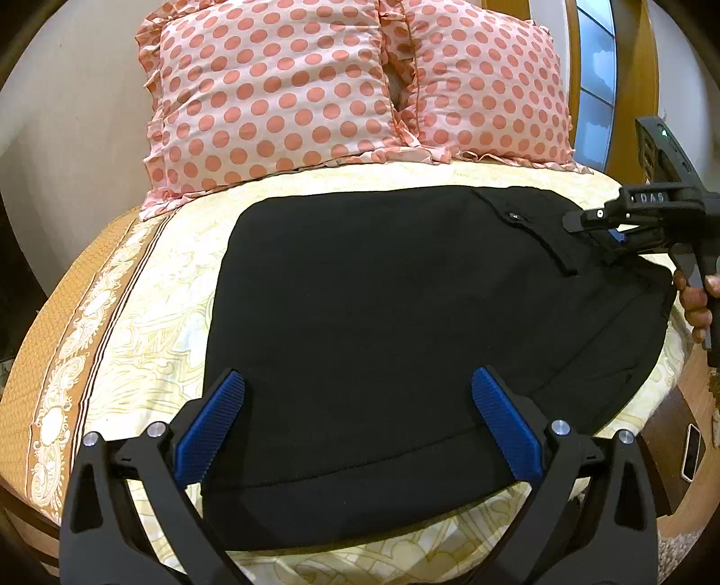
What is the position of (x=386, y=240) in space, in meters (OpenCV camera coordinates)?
(0.017, -0.035, 0.175)

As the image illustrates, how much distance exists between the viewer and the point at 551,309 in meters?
0.132

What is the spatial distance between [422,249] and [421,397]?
94mm

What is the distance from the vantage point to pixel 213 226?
0.281m

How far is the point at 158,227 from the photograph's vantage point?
31.0 centimetres

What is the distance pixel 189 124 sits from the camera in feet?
1.039

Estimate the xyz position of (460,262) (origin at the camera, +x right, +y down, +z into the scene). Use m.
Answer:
(0.062, -0.020, 0.160)

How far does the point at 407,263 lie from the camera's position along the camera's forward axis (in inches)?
6.34

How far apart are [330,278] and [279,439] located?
0.091 m

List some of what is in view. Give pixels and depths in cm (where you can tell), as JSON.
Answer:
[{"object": "buttoned back pocket", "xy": [513, 217], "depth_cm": 18.6}, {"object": "cream patterned bedspread", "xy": [171, 288], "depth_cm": 20.2}, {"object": "phone", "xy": [691, 452]}]

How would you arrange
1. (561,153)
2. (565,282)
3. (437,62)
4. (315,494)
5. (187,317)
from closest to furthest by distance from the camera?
1. (315,494)
2. (565,282)
3. (187,317)
4. (437,62)
5. (561,153)

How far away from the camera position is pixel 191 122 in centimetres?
31.6

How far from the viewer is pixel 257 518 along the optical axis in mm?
71

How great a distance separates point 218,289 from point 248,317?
0.113ft

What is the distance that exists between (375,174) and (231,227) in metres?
0.210

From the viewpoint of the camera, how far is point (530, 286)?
0.144 meters

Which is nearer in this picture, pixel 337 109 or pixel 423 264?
pixel 423 264

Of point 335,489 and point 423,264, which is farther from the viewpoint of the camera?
point 423,264
